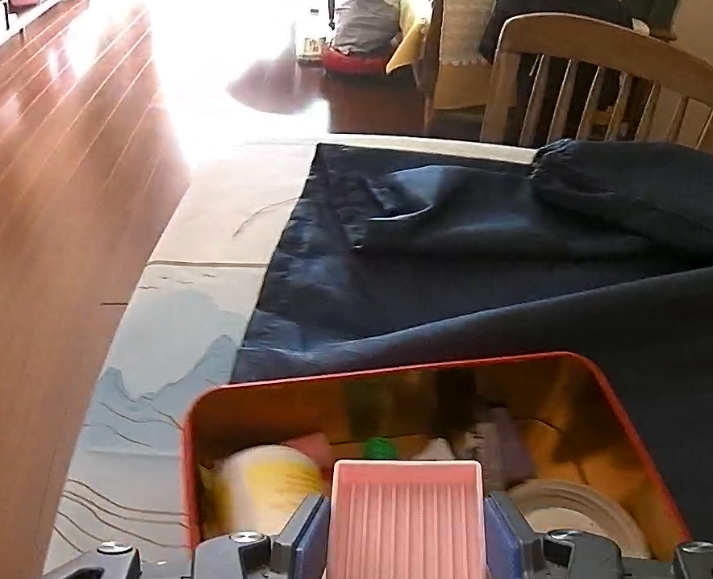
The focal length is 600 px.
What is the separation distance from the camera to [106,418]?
0.956 feet

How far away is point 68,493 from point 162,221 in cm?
153.4

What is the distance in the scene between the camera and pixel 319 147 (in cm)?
47.7

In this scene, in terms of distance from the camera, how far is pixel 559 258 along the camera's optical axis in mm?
420

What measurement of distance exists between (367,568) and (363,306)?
0.232 meters

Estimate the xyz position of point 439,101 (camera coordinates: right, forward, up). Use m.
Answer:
(0.268, 1.951, 0.634)

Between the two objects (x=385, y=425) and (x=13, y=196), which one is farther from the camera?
(x=13, y=196)

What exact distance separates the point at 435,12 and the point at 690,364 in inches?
66.94

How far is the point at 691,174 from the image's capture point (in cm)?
46.6

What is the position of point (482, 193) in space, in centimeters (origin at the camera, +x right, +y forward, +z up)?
(9.6, 45.8, 7.6)

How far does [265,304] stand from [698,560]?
30.3cm

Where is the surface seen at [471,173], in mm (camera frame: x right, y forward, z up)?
(89, 469, 93)

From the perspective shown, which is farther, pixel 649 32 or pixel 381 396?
pixel 649 32

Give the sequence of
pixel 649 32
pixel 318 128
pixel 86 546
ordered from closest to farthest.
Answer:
pixel 86 546, pixel 649 32, pixel 318 128

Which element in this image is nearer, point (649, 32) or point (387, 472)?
point (387, 472)

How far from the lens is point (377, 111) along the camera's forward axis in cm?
228.4

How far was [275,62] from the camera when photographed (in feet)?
8.764

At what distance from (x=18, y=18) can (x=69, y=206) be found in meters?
1.784

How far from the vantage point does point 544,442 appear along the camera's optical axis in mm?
289

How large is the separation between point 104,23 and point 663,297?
11.681 feet

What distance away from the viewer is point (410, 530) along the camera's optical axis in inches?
5.86

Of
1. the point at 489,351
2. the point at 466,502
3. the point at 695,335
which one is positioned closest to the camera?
the point at 466,502

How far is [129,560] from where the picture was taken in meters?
0.089
